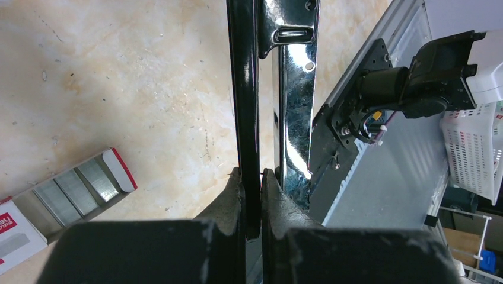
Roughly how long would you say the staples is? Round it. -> Around 3 centimetres long.
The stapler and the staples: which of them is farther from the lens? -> The staples is further.
